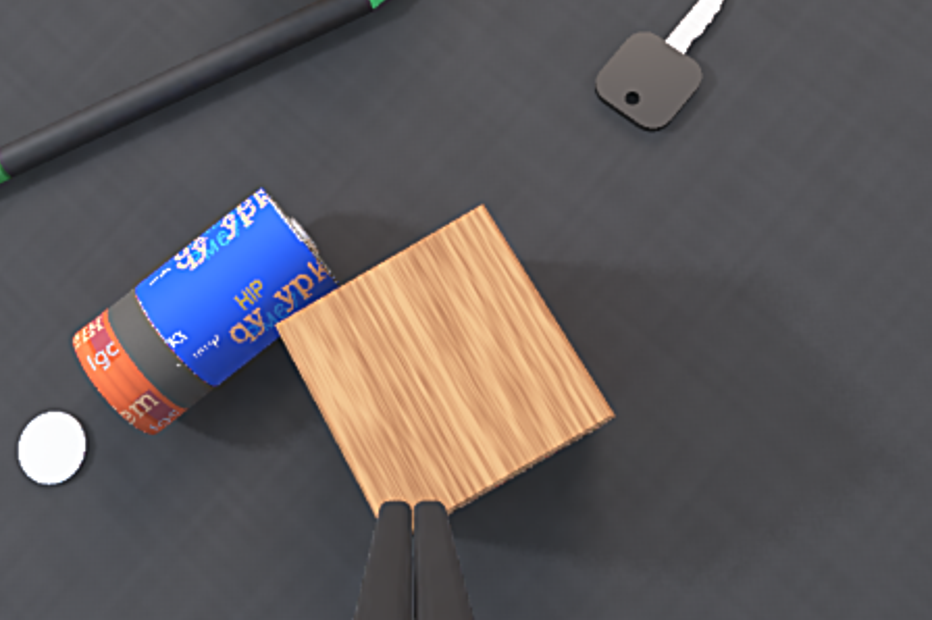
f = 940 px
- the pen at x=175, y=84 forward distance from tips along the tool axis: 15.5 cm
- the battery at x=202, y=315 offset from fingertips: 5.0 cm to the left; 0.2 cm up; 10.1 cm forward
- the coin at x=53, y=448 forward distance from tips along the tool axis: 12.0 cm
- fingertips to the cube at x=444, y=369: 7.0 cm
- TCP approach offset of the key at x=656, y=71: 14.5 cm
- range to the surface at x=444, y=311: 19.9 cm
